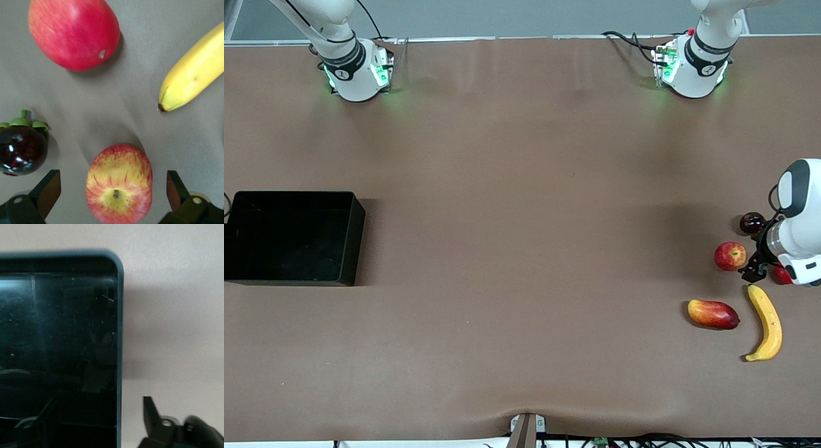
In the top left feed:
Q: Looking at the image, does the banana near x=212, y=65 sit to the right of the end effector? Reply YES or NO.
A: YES
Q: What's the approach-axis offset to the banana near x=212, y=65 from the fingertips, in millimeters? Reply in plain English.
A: Along where the gripper points, the separation between its tips and the banana near x=212, y=65 is 6mm.
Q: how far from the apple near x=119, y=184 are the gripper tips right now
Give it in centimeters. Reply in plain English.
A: The apple near x=119, y=184 sits 0.9cm from the gripper's fingertips.
